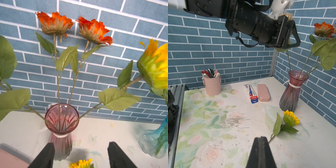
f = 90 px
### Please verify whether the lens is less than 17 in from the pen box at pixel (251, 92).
no

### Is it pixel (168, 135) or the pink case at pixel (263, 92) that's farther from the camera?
pink case at pixel (263, 92)

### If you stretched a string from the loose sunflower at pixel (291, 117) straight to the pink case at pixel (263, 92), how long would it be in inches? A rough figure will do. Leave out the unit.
10

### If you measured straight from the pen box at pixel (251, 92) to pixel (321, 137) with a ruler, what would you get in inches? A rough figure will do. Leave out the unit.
17

